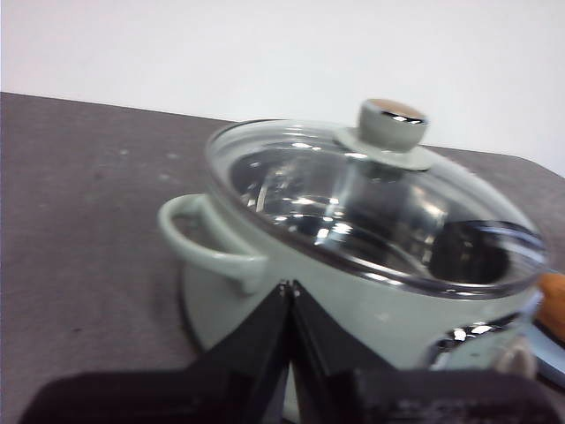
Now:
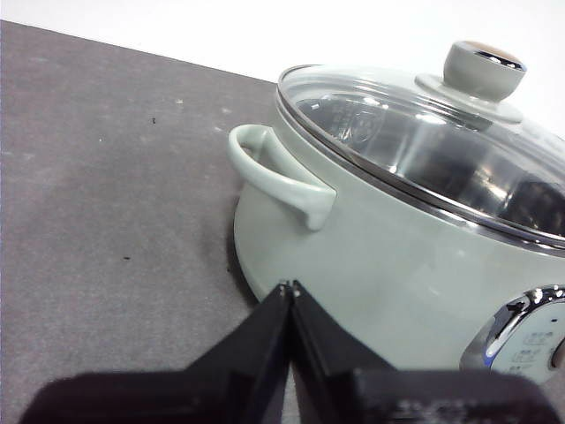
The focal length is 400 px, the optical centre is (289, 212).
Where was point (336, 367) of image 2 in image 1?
on the gripper
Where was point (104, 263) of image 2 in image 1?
[54, 340]
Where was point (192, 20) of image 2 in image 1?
[131, 67]
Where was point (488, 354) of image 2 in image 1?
hidden
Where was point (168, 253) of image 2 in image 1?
[119, 319]
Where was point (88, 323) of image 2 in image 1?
hidden
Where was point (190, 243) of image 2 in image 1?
[141, 305]
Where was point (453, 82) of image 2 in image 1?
[367, 138]
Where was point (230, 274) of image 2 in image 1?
[184, 332]
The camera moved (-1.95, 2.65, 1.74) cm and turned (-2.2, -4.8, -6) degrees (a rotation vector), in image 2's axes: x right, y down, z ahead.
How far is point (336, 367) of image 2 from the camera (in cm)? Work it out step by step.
Same point in image 1: it moves with the camera, so can't triangulate
Estimated depth ≈ 7.9 cm
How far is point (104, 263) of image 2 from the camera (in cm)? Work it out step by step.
Same point in image 1: (54, 340)
Lens distortion: small
With the camera's turn undone = (54, 340) rotated by (2.2, 4.8, 6) degrees = (89, 296)
Shift in y = 296 − 263 = 33 px
Pixels from centre = 296 − 212 = 84 px
Depth = (focal length × move down − pixels from centre × move ahead) ÷ shift = (400 × 2.65 − 84 × 1.74) ÷ 33 = (1060 − 146.16) ÷ 33 = 913.84 ÷ 33 = 27.7 cm
